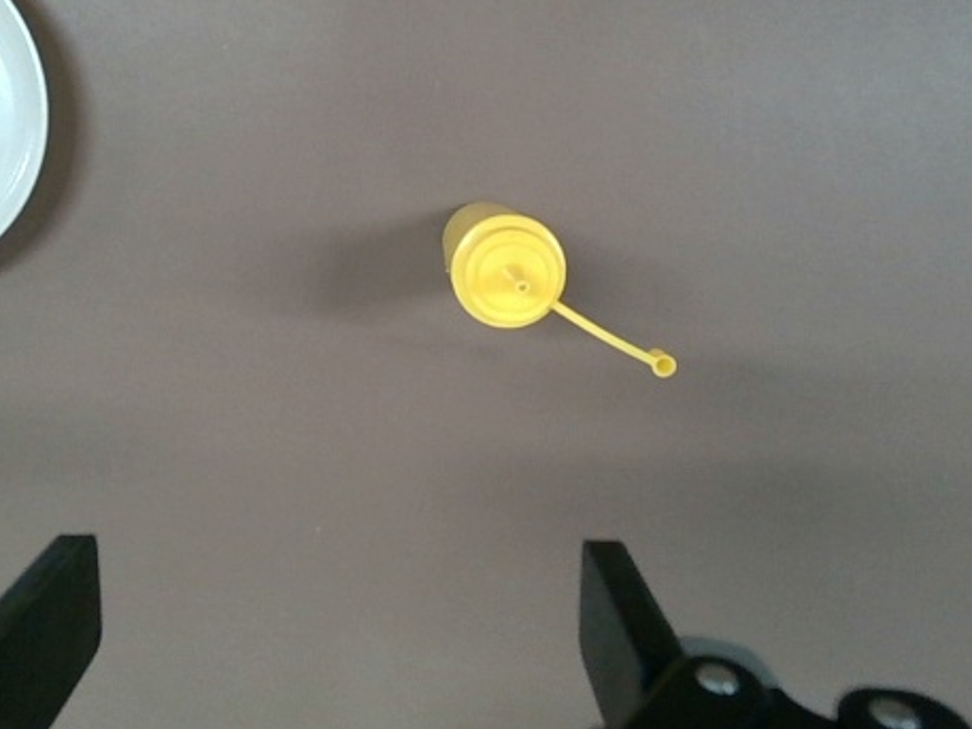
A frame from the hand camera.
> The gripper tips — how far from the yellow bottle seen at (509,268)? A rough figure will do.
0.18 metres
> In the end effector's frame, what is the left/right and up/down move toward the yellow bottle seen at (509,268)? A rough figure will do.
0.06 metres to the right; 0.04 metres up
